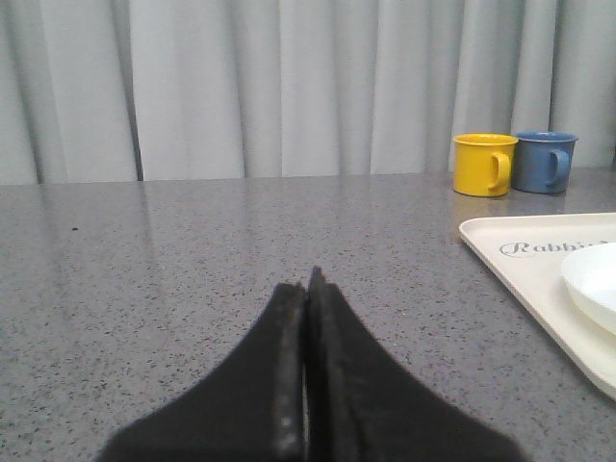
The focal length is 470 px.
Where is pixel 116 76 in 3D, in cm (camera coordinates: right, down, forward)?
(-27.3, -18.9, 67.5)

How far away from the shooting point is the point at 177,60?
0.67 meters

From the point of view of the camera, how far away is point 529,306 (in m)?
0.32

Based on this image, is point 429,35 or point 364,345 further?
point 429,35

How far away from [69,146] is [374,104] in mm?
453

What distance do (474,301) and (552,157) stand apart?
32.3 cm

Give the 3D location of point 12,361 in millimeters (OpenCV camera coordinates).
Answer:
(-181, 93, 290)

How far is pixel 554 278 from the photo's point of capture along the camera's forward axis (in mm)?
368

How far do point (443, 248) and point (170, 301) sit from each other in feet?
0.80

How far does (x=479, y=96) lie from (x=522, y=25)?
0.378 ft

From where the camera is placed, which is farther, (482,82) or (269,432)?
(482,82)

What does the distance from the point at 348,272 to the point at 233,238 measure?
14.2 cm

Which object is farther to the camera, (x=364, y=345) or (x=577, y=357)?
(x=577, y=357)

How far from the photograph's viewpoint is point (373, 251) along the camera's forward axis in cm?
43.5

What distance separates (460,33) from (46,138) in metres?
0.63

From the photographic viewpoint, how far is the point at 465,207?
0.56 m

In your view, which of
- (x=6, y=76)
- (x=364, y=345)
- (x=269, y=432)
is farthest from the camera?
(x=6, y=76)

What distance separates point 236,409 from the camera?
6.5cm

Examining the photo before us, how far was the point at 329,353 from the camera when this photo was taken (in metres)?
0.08

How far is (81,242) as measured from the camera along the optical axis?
483mm

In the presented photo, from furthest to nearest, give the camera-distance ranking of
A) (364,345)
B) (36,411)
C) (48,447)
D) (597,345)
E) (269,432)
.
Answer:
(597,345), (36,411), (48,447), (364,345), (269,432)

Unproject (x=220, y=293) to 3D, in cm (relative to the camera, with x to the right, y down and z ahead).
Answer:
(-6.8, 6.5, 36.6)

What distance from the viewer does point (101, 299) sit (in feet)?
1.19
